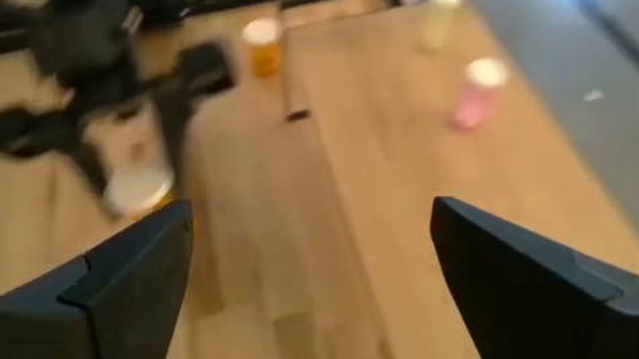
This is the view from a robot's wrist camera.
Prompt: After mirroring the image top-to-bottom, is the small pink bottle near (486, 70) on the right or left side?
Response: right

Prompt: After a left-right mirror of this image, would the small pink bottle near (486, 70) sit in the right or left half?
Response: left

